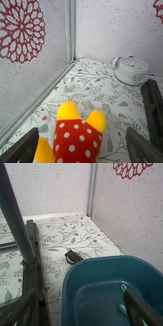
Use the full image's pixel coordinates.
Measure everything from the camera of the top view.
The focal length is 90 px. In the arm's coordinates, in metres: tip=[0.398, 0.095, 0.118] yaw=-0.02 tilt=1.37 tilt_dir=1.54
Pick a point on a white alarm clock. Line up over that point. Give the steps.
White alarm clock: at (131, 71)
Spot straight below the gripper: (82, 151)
Gap right in the picture ~ 0.166 m
Gap up in the picture ~ 0.223 m
Picture right, in the arm's axes = (cos(yaw), sin(yaw)) = (cos(-0.02), sin(-0.02)) = (1.000, -0.020)
Picture up, in the arm's axes = (-sin(yaw), cos(yaw)) = (0.020, 1.000)
Move = gap right * picture right + gap up * picture up = 0.166 * (1.000, -0.020) + 0.223 * (0.020, 1.000) = (0.170, 0.220) m
Target = tip + move = (0.398, 0.095) + (0.170, 0.220) = (0.568, 0.315) m
Distance to move = sqrt(0.170**2 + 0.220**2) = 0.278 m
Lined up before the move (within 0.02 m)? 0.278 >= 0.02, so no
